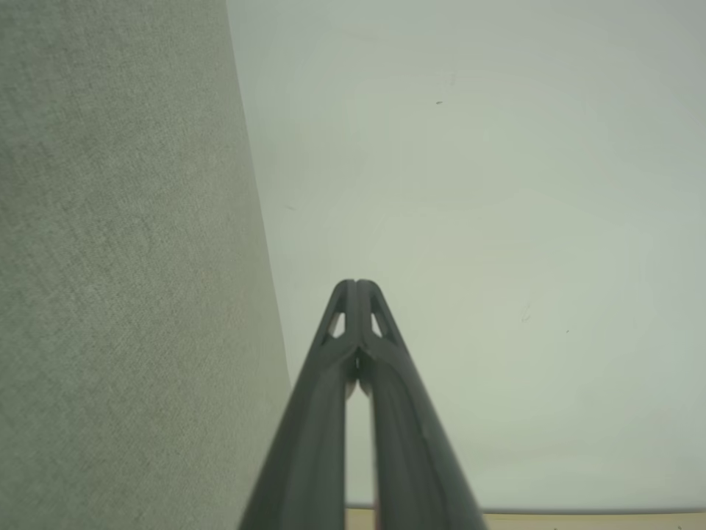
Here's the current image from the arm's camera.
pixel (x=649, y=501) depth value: 107 cm
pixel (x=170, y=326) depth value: 22 cm
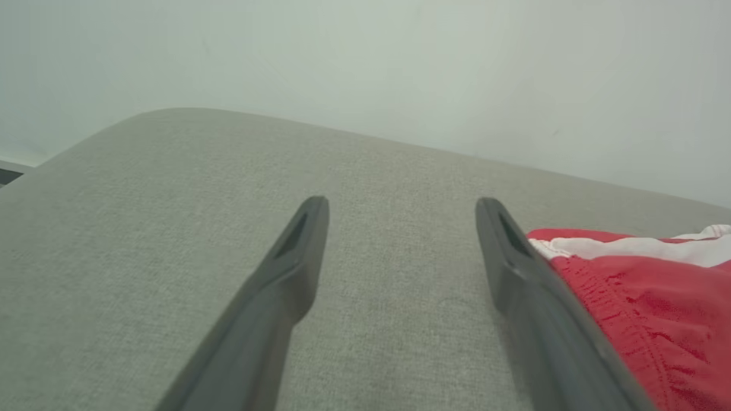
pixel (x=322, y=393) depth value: 19 cm
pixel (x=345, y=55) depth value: 54 cm
